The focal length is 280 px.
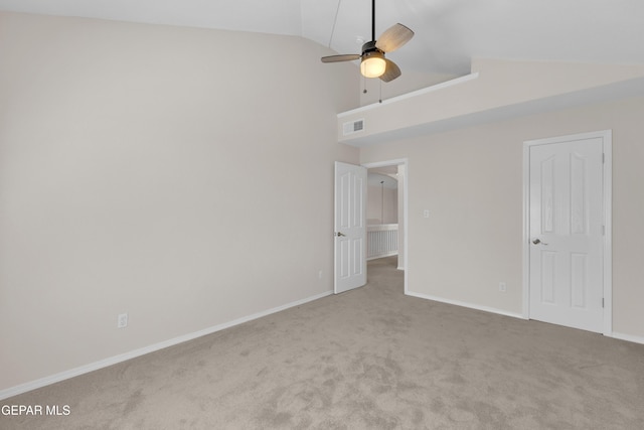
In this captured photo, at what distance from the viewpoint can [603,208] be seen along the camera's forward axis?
118 inches

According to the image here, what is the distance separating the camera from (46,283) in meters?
2.18

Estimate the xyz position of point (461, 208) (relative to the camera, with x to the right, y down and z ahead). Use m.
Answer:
(1.97, -0.09, 3.97)

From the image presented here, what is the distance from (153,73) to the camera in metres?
2.68

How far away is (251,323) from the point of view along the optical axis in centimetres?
334

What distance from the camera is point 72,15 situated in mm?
2258

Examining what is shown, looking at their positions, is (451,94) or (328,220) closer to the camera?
(451,94)

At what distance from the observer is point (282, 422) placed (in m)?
1.75

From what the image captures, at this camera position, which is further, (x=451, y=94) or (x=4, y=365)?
(x=451, y=94)

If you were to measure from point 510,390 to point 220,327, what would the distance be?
2.76m

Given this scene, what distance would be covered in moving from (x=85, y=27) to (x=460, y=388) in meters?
4.10

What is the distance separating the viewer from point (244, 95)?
3.39 metres

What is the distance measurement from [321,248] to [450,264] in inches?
74.5

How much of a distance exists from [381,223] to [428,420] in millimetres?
7728

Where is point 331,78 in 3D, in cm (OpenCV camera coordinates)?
(15, -221, 455)

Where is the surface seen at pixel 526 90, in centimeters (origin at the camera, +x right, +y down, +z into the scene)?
(213, -130, 293)

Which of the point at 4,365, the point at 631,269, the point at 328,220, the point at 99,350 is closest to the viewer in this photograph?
the point at 4,365

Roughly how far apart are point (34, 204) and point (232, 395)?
2.06 m

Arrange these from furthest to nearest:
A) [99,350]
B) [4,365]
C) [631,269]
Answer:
[631,269], [99,350], [4,365]

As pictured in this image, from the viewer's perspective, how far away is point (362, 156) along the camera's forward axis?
16.5 feet

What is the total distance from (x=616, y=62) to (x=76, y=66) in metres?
4.58

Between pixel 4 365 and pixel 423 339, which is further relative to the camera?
pixel 423 339

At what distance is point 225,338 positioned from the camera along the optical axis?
2.94 meters
